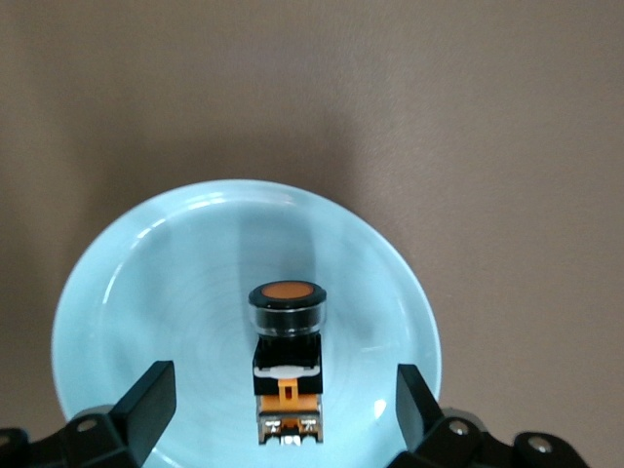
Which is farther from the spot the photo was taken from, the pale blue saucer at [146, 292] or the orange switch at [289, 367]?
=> pale blue saucer
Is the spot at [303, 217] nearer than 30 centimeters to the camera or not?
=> Yes
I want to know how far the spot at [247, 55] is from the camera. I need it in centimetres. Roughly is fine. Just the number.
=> 17
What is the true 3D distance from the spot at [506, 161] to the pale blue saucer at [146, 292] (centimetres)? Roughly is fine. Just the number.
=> 18
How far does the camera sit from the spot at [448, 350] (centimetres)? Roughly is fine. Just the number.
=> 19
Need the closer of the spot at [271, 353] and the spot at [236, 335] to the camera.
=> spot at [271, 353]
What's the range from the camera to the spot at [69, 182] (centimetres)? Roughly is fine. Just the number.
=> 18
